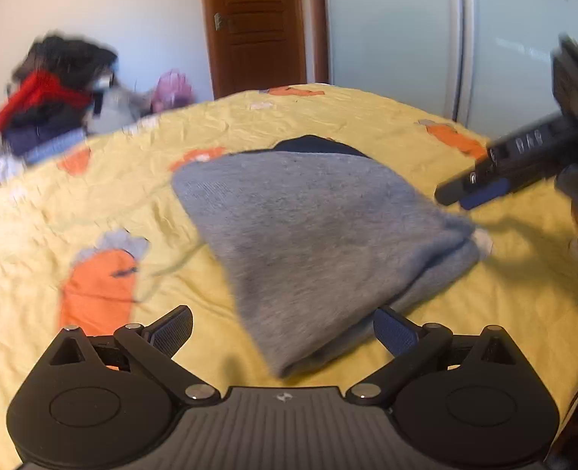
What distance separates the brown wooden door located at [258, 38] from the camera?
I'd say 79.4 inches.

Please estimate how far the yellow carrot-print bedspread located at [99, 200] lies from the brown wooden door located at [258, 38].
My estimate is 92.5 inches.

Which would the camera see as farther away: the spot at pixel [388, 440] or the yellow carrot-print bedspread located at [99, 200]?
The yellow carrot-print bedspread located at [99, 200] is further away.

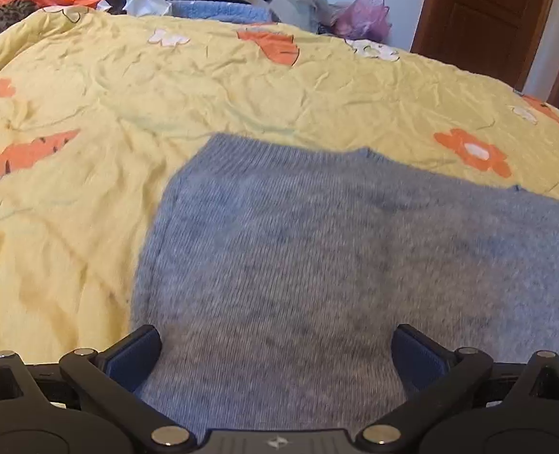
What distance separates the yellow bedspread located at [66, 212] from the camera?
I'd say 7.7 inches.

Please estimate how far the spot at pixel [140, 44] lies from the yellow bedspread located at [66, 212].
My estimate is 13.5 inches.

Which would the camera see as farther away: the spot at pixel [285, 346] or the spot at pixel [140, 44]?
The spot at pixel [140, 44] is further away.

